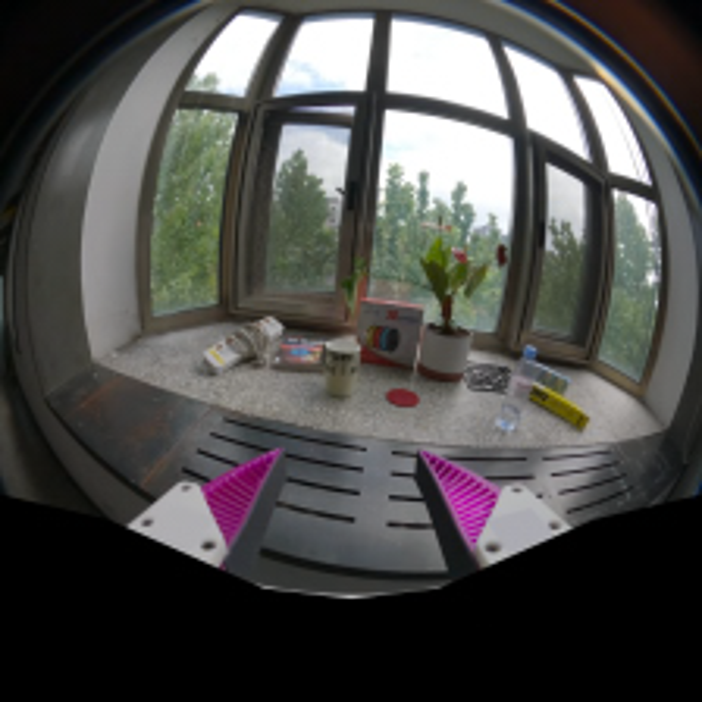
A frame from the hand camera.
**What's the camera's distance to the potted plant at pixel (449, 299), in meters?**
That's 0.830 meters.

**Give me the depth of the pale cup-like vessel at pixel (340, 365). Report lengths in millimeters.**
668 millimeters from the camera.

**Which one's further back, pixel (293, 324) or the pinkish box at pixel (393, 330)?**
The farther one is pixel (293, 324).

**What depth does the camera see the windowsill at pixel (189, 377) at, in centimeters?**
The depth is 70.0 centimeters.

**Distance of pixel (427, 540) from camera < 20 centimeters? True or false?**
False

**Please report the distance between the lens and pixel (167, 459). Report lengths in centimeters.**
Somewhere near 40.5 centimeters.

